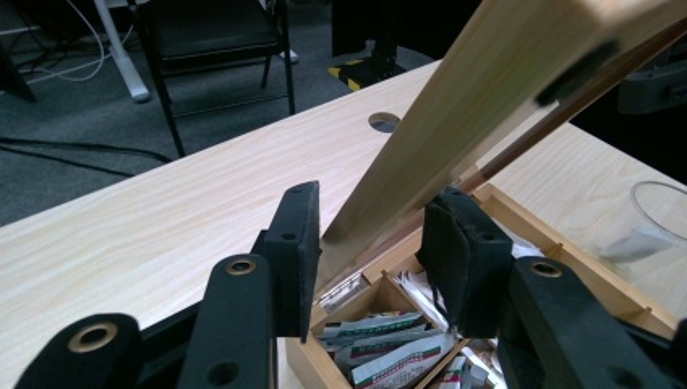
### Which is at a greater distance from the camera, the point at (39, 38) or the point at (574, 167)?
the point at (39, 38)

### Which is at a greater distance from the camera, the point at (329, 55) or the point at (352, 287)?
the point at (329, 55)

### Which is at a greater distance from the camera, the point at (248, 247) or the point at (417, 88)?
the point at (417, 88)

### Depth of the point at (183, 252) from the viewer? (Unit: cm)
roughly 34.0 centimetres

### Estimate the real-world distance between the point at (39, 38) and the point at (329, 55). (Unit: cm)
roughly 142.8 centimetres

### What's the straight distance from the point at (183, 252) over to the point at (417, 88)? (Unit: cm)
roughly 43.3 centimetres

